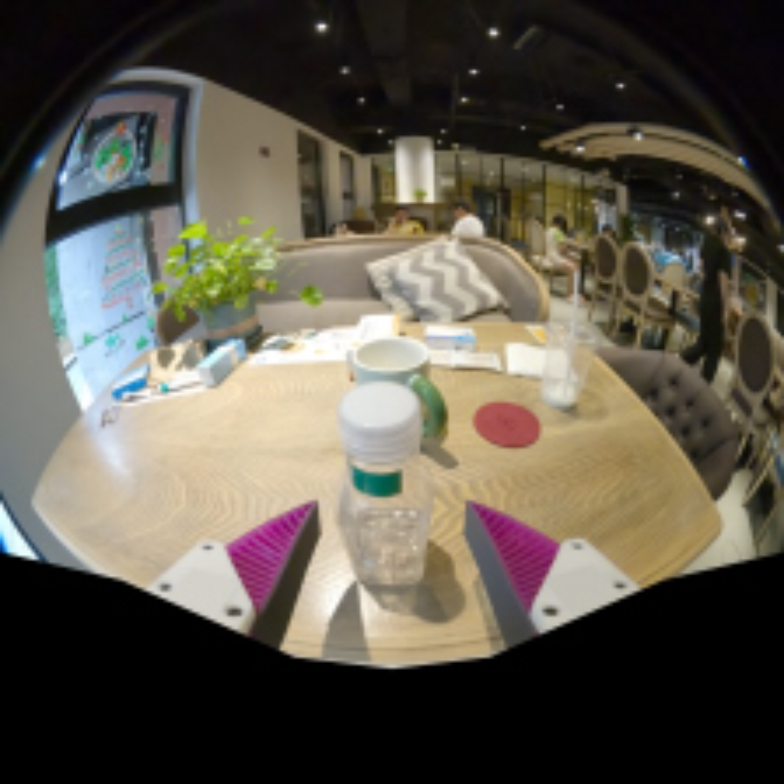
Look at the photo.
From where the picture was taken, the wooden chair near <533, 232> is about 324.2 centimetres away.
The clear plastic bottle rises 16.4 centimetres from the table.
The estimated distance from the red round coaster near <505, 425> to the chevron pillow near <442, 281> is 100.1 centimetres.
